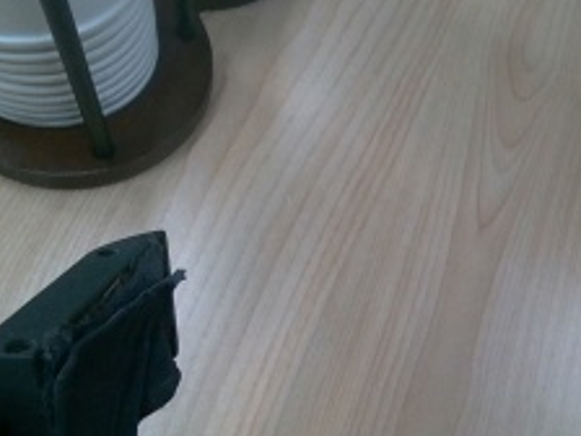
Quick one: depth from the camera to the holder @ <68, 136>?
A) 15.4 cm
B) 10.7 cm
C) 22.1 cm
C

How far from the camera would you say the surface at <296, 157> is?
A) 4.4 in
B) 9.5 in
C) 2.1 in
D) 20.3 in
B

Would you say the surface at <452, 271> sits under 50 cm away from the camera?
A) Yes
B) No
A

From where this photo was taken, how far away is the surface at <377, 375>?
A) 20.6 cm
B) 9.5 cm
A

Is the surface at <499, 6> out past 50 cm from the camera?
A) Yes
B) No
B

